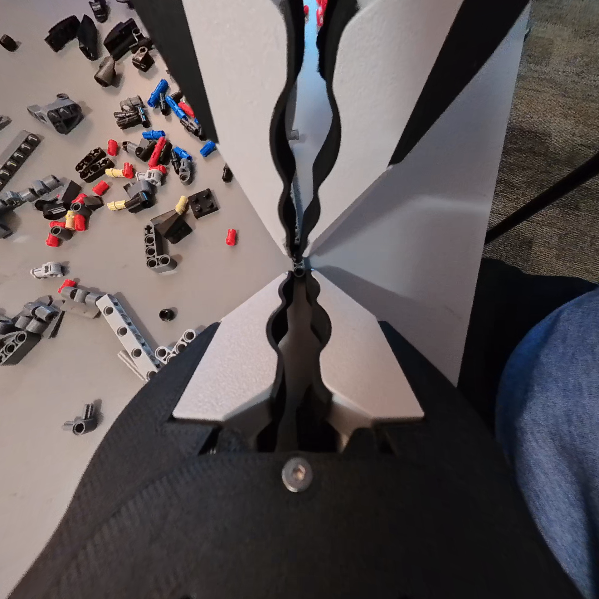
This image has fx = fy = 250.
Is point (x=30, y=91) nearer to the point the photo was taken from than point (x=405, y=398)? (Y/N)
N
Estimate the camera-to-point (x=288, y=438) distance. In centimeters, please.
13.6 centimeters
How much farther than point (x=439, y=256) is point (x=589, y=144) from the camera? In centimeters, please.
84.3 centimeters
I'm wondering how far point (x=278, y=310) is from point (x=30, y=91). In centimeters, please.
28.5 centimeters
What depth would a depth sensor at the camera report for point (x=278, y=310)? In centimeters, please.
10.1 centimeters
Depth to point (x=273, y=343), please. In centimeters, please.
8.6 centimeters
